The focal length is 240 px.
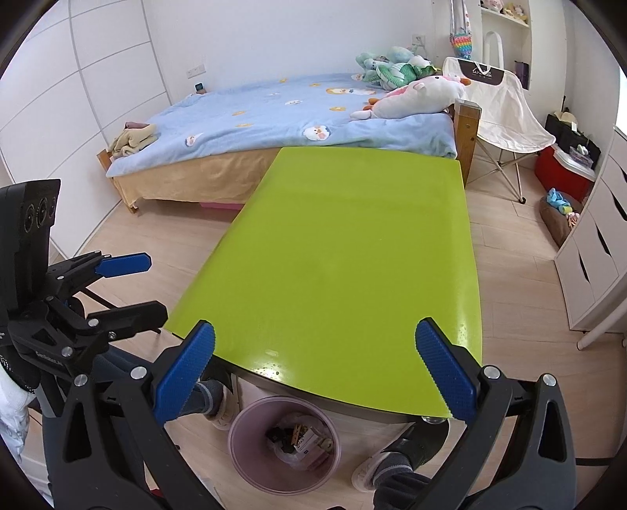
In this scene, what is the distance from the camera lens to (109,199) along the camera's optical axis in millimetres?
1491

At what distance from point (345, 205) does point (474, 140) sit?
0.416m

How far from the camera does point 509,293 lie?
2.117ft

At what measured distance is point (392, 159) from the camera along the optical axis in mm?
547

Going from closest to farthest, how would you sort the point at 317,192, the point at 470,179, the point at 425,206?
the point at 425,206 → the point at 317,192 → the point at 470,179

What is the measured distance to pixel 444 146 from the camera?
519mm

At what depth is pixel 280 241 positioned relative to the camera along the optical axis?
41.4 cm

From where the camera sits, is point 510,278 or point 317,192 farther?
point 510,278

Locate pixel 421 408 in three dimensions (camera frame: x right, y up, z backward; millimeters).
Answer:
(121, -172, -210)

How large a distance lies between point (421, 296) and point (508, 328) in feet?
1.928

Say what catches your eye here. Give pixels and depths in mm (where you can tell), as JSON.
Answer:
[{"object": "bed", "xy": [274, 114], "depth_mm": 902}, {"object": "shoe", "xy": [364, 475]}, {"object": "pink bin", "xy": [284, 445], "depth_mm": 450}]

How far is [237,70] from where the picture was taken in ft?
4.974

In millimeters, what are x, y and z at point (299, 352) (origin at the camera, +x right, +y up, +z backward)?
(-18, -121, -280)

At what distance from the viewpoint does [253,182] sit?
2.749 feet

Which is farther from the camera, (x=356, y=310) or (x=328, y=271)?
(x=328, y=271)

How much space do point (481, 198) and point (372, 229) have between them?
0.972m

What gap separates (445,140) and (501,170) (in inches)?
26.68

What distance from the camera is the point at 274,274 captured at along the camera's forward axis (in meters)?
0.367
